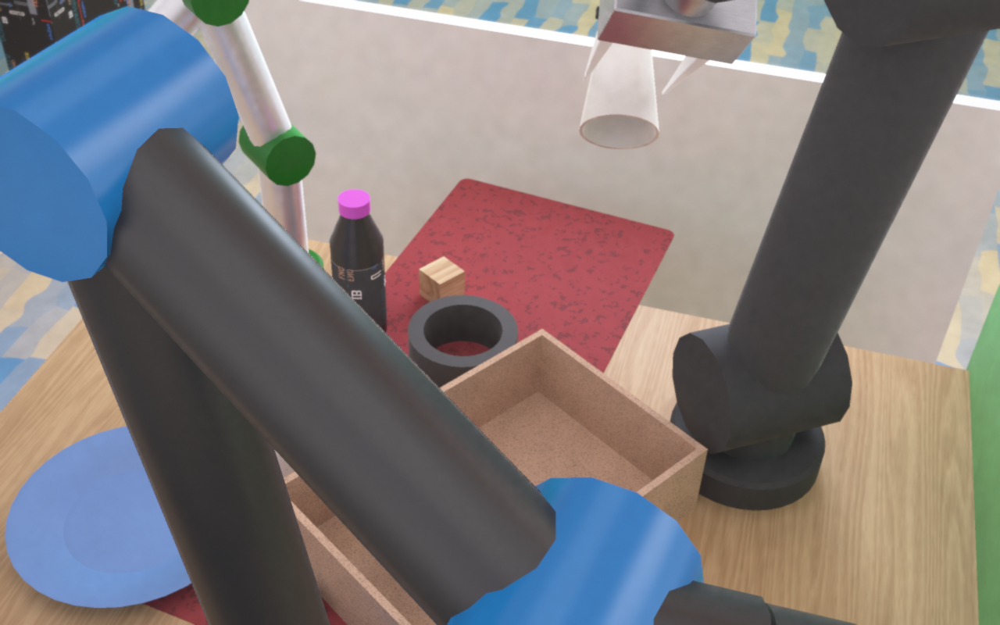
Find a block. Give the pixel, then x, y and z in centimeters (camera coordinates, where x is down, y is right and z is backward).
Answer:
(441, 280), at (-3.3, -6.0, -120.1)

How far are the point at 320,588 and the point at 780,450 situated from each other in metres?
0.409

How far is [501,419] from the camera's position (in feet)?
3.584

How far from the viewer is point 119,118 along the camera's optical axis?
45.7cm

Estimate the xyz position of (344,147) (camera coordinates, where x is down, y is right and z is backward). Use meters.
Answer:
(-0.215, -0.202, -1.521)

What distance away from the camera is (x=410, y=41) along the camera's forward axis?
54.96 inches

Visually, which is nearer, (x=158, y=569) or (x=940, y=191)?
(x=158, y=569)

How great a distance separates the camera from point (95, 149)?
0.445 metres

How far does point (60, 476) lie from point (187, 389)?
539 mm

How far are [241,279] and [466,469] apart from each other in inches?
4.43

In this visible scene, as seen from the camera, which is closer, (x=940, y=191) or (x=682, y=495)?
(x=682, y=495)

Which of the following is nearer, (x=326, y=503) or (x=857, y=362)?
(x=326, y=503)

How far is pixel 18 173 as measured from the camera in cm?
45.5

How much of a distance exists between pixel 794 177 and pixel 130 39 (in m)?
0.495

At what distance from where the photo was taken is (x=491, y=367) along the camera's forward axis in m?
1.047

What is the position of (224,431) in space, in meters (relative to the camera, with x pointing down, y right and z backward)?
(0.057, -0.132, -0.560)

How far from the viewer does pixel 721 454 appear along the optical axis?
102.4 centimetres

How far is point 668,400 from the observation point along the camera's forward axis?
1.124 m
